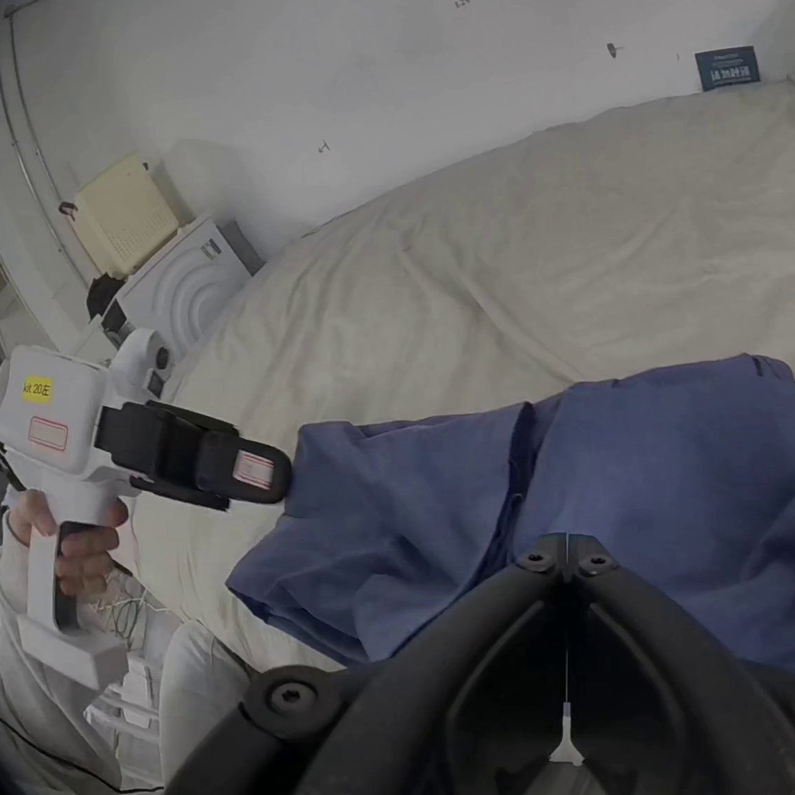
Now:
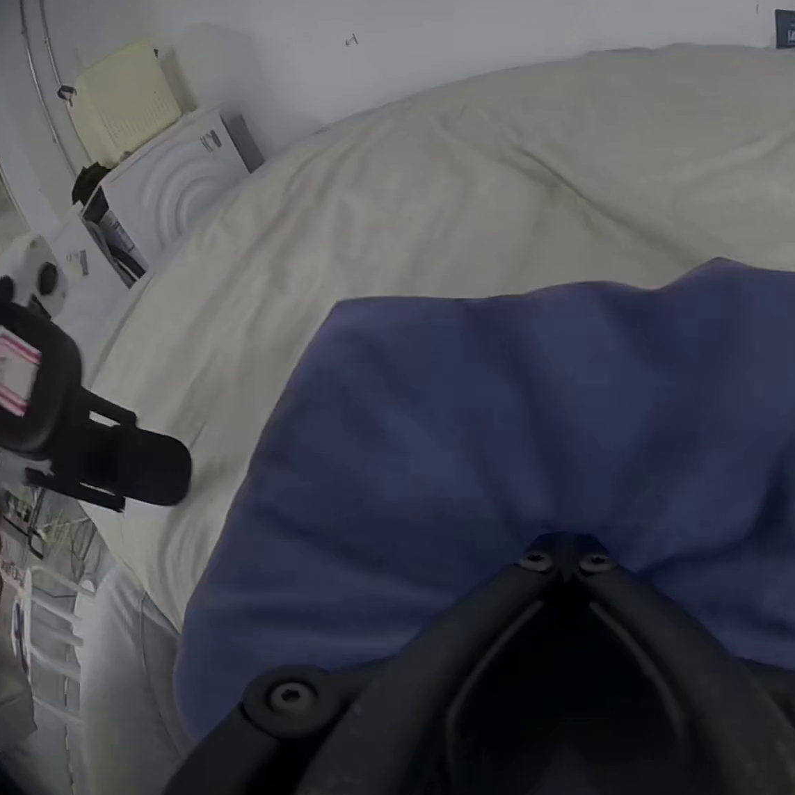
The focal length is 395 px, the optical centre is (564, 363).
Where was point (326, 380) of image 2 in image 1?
[342, 475]
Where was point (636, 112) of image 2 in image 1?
[549, 219]
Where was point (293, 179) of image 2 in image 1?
[292, 296]
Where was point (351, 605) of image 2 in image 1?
[364, 594]
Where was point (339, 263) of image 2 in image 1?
[340, 384]
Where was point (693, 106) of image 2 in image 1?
[595, 202]
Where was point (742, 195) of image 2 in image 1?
[607, 299]
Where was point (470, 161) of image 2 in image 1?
[425, 287]
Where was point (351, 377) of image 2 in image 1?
[356, 472]
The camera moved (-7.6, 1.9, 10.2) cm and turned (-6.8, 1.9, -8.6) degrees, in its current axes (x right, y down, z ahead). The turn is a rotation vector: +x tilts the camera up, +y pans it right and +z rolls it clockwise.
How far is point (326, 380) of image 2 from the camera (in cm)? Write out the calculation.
In image 1: (342, 475)
Lens distortion: too large to triangulate
Depth ≈ 15.2 cm
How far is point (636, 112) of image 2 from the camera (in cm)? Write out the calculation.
In image 1: (549, 219)
Lens distortion: too large to triangulate
Depth ≈ 34.8 cm
